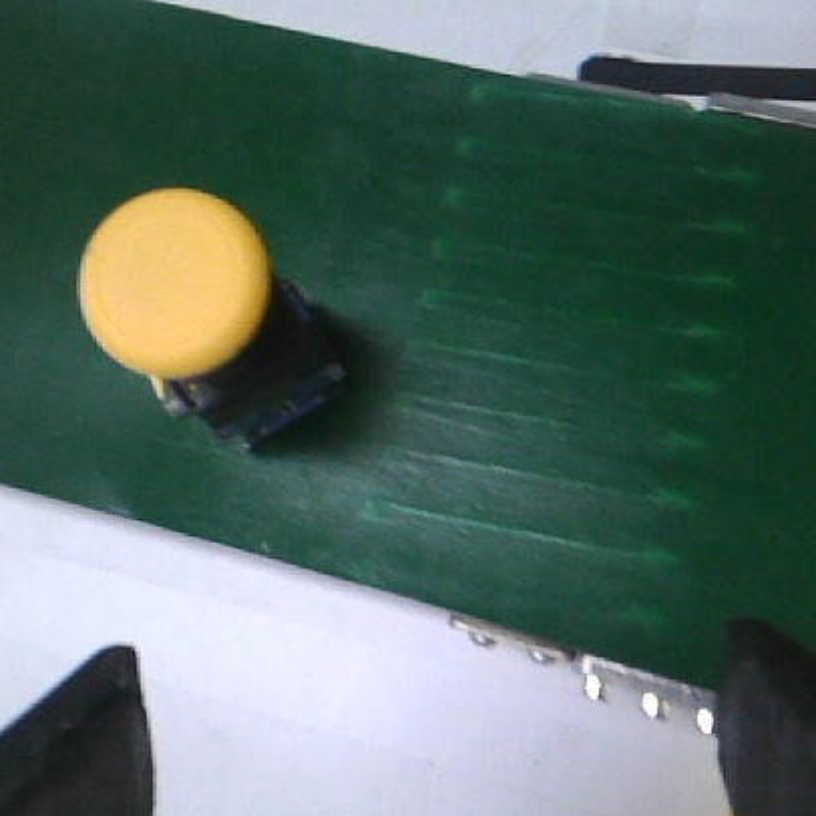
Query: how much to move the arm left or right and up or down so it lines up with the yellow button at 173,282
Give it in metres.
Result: left 0.057 m, up 0.029 m
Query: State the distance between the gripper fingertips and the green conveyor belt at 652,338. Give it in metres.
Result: 0.165 m
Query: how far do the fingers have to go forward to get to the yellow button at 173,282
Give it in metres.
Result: 0.110 m
